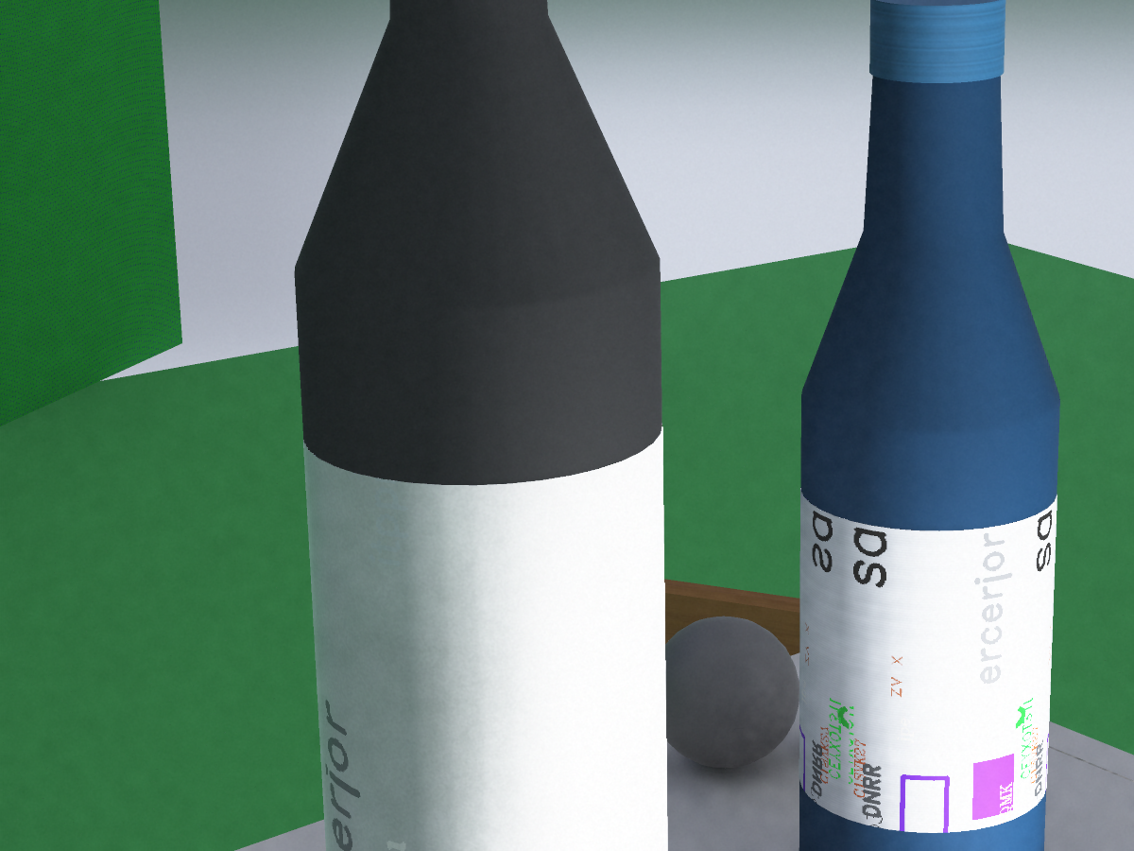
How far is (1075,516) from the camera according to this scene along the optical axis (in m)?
4.783

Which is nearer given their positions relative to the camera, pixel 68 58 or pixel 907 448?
pixel 907 448

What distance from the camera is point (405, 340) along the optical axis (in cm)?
50.6

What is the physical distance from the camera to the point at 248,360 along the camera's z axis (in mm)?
5921

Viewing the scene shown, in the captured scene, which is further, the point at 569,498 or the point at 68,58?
the point at 68,58

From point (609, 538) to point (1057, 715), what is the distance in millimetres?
3507

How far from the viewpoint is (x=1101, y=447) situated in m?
5.170

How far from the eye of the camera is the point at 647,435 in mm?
533

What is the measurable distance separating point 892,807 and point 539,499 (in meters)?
0.143

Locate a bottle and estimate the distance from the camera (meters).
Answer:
[928,478], 0.581 meters

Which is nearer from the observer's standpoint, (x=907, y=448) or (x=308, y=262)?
(x=308, y=262)

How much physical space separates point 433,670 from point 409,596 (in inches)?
0.65

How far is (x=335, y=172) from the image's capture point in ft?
1.722

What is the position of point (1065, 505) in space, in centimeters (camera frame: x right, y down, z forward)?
(93.3, 14.9, 484.4)

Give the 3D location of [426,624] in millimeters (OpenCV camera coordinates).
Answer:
(-28, 40, 523)

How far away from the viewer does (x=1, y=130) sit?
5.372 m

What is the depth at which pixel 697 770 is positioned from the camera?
2.415 ft

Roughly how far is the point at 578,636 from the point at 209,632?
152.14 inches
